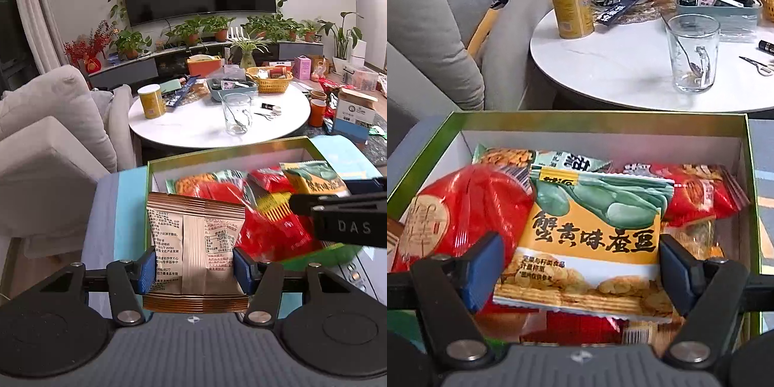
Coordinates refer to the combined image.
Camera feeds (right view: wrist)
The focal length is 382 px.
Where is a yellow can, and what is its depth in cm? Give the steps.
Location: (572, 10)
Endpoints: (555, 14), (591, 5)
Size in pixels = √((591 - 555)² + (14 - 5)²) = 37 px
True size ≈ 8.0 cm
Depth = focal length · true size / size in pixels = 382 · 8.0 / 37 = 82.6 cm
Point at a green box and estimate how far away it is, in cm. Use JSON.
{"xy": [754, 198], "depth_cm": 22.1}
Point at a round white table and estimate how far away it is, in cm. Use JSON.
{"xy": [625, 75], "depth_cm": 67.3}
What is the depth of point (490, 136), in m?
0.37
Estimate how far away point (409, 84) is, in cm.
51.2
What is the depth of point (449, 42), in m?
0.56
